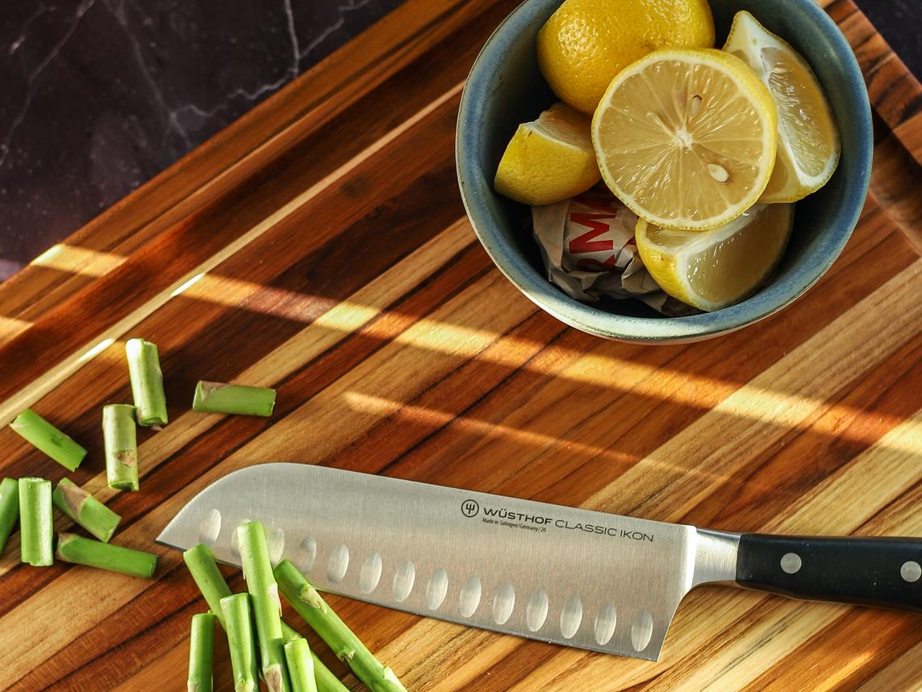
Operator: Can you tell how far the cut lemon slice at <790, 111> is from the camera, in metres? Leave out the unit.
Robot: 0.504
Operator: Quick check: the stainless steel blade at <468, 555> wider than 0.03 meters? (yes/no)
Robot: yes
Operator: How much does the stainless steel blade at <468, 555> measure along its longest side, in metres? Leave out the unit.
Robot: 0.179
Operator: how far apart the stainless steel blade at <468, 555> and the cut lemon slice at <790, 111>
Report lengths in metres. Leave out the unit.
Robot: 0.168
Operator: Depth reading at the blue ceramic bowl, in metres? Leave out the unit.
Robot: 0.527
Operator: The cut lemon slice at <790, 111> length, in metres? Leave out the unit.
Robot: 0.057
